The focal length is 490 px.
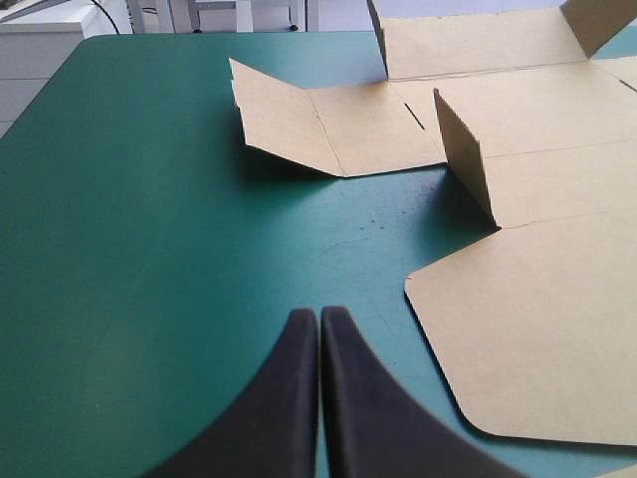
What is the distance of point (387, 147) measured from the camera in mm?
490

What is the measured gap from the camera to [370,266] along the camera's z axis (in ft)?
1.217

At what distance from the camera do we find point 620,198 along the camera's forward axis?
0.426 m

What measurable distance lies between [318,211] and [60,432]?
0.238 m

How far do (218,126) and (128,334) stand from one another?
0.860 ft

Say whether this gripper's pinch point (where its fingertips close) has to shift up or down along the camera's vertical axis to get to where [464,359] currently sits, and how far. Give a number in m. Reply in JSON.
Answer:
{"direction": "down", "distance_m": 0.060}

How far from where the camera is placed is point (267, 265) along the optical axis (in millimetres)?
372

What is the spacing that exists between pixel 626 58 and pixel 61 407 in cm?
72.1

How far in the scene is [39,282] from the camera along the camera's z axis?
0.362 meters

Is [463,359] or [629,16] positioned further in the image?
[629,16]

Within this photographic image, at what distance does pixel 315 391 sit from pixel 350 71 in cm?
57.2

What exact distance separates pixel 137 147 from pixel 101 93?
0.136 meters

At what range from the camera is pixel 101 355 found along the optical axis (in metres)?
0.316

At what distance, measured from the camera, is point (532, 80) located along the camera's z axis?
0.596m

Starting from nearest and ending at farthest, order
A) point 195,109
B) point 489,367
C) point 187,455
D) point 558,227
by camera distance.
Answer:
1. point 187,455
2. point 489,367
3. point 558,227
4. point 195,109

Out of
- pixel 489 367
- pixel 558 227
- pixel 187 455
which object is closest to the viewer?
pixel 187 455

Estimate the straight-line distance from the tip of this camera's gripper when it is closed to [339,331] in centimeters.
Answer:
2.0

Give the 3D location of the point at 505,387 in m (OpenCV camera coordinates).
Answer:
(0.113, 0.103, 0.295)

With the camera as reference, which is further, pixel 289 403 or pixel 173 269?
pixel 173 269

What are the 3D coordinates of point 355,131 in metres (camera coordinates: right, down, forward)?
(0.043, -0.086, 0.513)

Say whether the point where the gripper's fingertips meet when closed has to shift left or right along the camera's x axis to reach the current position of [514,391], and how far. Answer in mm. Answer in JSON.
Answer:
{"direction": "right", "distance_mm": 116}

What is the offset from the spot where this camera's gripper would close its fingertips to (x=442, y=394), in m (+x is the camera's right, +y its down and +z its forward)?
(0.074, 0.075, 0.173)

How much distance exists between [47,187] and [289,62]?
336mm

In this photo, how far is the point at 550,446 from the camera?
270 millimetres

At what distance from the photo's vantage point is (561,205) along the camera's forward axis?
0.420m

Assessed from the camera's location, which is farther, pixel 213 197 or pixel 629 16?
pixel 629 16

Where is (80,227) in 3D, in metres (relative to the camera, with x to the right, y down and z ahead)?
(-0.192, 0.011, 0.406)
